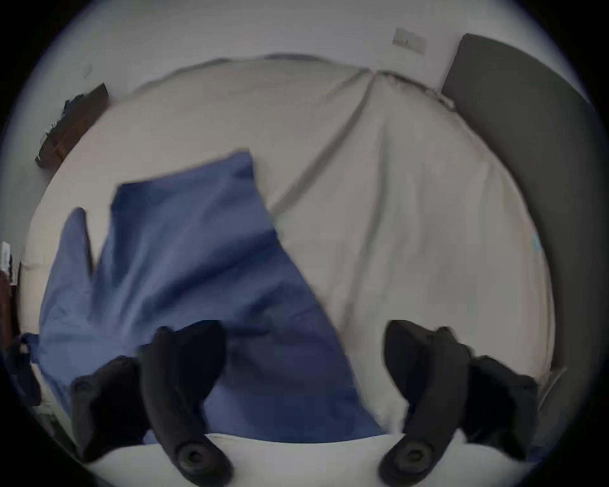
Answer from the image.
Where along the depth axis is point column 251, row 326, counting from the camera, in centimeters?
Approximately 9.6 cm.
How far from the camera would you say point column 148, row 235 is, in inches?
Approximately 4.5 in.
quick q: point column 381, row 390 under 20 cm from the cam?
Yes.
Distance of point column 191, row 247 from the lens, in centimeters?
Approximately 11.4 cm.
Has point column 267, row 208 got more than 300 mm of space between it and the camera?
No.
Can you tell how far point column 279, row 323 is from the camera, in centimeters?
Approximately 10.0 cm.
